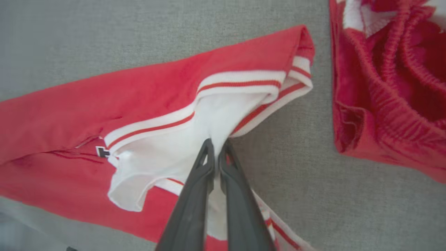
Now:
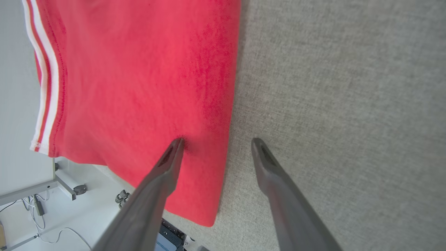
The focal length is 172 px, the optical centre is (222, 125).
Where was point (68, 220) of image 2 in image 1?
out of view
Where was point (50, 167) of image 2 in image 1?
out of view
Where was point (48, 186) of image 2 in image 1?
out of view
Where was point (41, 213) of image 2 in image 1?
out of view
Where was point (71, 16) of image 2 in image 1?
out of view
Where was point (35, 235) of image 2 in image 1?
out of view
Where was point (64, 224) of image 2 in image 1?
out of view
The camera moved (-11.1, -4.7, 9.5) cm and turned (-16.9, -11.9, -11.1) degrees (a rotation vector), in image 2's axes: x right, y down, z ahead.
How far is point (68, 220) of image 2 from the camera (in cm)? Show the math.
Same point in image 1: out of view, so can't triangulate
Estimated depth ≈ 100.1 cm
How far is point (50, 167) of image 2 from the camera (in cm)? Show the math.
Same point in image 1: out of view, so can't triangulate
Estimated depth ≈ 84.6 cm
